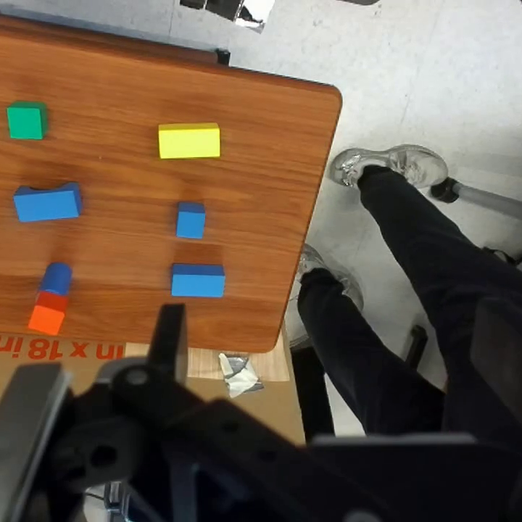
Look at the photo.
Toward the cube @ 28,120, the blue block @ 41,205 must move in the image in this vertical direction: up.
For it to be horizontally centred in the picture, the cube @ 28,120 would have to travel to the right.
